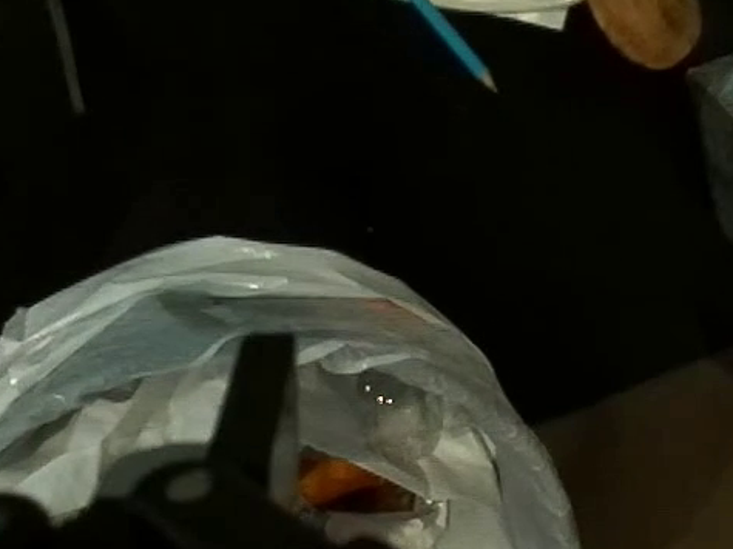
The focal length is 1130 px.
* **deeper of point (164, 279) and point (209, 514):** Point (164, 279)
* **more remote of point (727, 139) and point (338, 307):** Point (727, 139)
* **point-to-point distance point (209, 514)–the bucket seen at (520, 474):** 39.3 centimetres
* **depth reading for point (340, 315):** 44.5 centimetres
